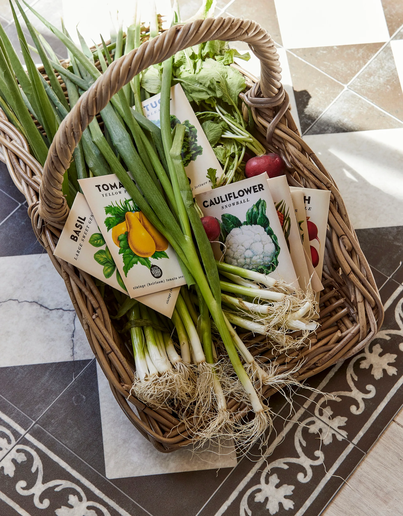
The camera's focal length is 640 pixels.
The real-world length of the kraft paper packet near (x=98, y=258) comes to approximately 12.9 centimeters.
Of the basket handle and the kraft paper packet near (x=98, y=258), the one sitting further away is the kraft paper packet.
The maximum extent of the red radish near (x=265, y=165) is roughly 4.0 centimeters.
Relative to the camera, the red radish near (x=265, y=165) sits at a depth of 64.8 centimeters.
